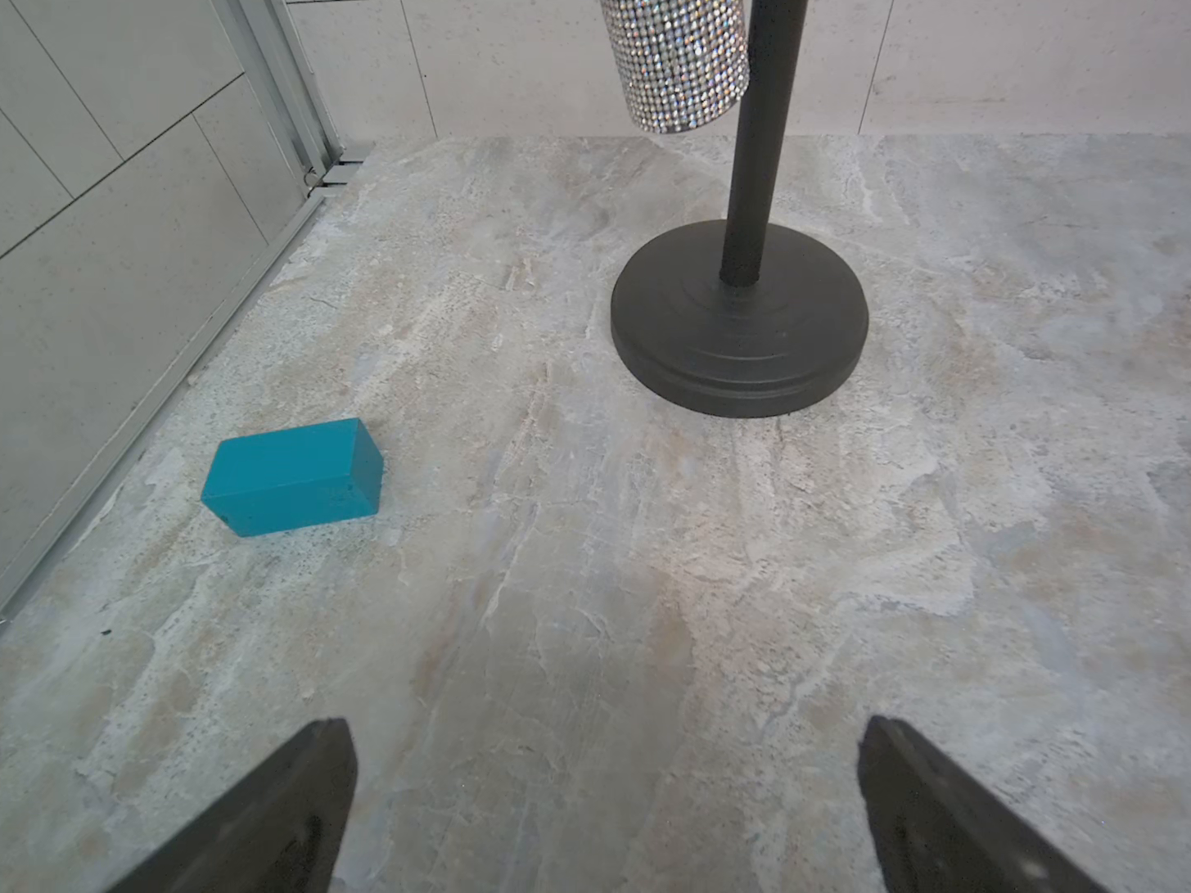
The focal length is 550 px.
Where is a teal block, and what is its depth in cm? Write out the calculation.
Pixel: (290, 478)
Edge pixels: (283, 429), (300, 526)
Apparent size = sqrt((300 - 283)^2 + (526 - 429)^2) = 98 px
Actual size: about 3.2 cm
Distance from the camera = focal length * actual size / apparent size = 550 * 3.2 / 98 = 18.0 cm
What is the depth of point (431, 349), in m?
0.247
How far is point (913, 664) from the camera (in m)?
0.156
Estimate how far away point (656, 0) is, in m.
0.141
